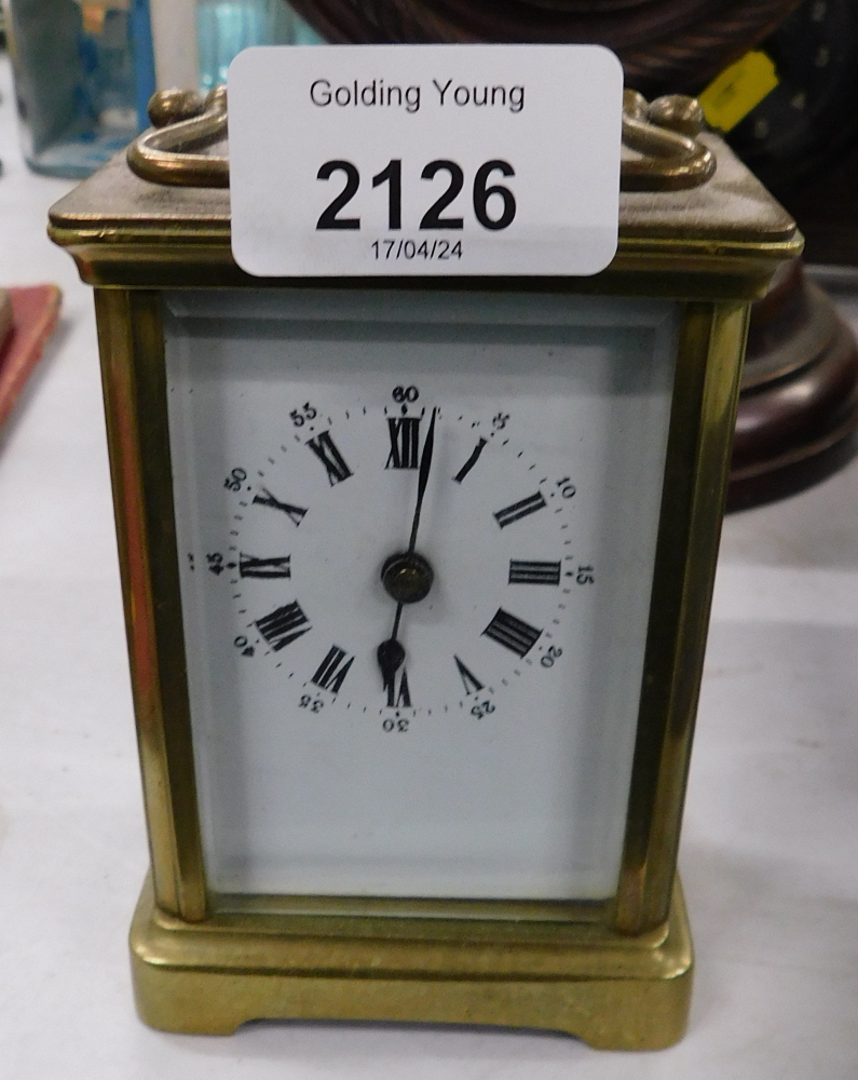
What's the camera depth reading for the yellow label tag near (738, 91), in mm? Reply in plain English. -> That's 340 mm.
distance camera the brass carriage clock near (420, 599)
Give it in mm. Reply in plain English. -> Looks like 231 mm.
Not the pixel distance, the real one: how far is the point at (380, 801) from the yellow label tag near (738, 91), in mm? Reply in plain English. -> ~165 mm
